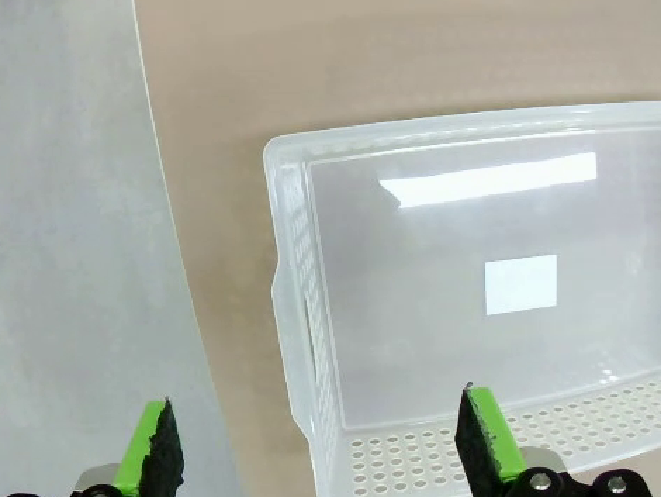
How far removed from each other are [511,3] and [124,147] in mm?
1040

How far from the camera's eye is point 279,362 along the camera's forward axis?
0.33 m

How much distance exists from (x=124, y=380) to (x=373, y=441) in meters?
1.10

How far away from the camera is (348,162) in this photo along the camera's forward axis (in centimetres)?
29.8

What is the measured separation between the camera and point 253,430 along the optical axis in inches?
13.10

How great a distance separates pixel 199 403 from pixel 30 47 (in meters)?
1.03

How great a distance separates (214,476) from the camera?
4.327 feet

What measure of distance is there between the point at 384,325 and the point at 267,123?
145mm

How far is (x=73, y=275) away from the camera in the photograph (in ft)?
3.86

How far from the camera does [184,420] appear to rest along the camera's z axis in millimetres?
1270

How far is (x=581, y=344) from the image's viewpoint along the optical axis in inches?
13.20

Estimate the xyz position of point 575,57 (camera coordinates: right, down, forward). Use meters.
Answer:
(0.170, -0.131, 0.307)

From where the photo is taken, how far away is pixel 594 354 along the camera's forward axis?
1.107 feet

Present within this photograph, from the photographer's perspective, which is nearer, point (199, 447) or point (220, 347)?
point (220, 347)

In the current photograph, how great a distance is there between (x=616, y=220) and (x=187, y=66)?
0.983 feet

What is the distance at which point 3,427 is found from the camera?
1.23 meters

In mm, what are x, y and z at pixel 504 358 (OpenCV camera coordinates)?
(121, 75, 334)

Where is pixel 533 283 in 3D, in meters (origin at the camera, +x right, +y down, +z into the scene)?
(0.136, 0.023, 0.324)

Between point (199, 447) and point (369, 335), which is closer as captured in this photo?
point (369, 335)

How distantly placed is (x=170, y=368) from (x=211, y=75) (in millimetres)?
1100

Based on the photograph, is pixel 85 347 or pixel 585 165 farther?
pixel 85 347
